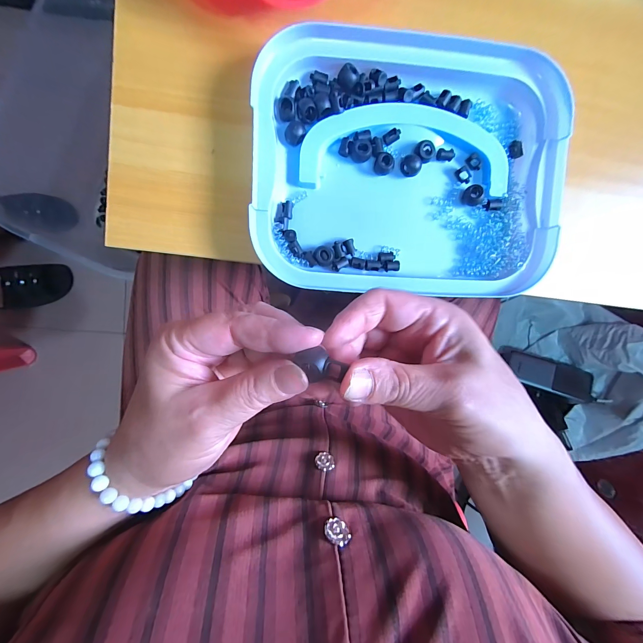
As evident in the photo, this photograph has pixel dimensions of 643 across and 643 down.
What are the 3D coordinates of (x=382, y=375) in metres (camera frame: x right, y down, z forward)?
(0.028, 0.025, 0.140)

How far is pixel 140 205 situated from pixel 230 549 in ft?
0.881

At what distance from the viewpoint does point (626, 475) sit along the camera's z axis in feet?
2.348

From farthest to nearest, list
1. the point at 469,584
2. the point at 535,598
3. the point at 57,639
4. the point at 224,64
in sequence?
1. the point at 224,64
2. the point at 535,598
3. the point at 469,584
4. the point at 57,639

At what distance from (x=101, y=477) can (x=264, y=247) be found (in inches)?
7.19

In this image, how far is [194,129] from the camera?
26.3cm

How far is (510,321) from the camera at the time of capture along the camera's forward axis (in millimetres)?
564

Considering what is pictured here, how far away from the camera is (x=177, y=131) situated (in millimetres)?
263

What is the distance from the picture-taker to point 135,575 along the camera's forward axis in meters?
0.142

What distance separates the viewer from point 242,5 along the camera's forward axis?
26.1cm

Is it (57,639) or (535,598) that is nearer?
(57,639)

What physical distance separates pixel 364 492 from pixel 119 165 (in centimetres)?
33.5

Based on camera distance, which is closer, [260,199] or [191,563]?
[191,563]

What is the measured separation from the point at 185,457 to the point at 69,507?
91mm

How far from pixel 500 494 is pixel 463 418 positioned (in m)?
0.094

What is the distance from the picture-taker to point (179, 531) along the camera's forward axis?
16.1 cm

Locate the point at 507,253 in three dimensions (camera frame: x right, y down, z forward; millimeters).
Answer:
(169, -62, 274)

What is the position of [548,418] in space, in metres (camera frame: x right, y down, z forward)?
(0.405, 0.173, 0.538)

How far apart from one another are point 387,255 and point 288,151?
0.413 feet

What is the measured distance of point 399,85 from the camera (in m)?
0.263

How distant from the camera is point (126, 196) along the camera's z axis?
0.859 ft

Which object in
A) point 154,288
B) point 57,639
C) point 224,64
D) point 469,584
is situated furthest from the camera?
point 154,288

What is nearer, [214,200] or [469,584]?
[469,584]
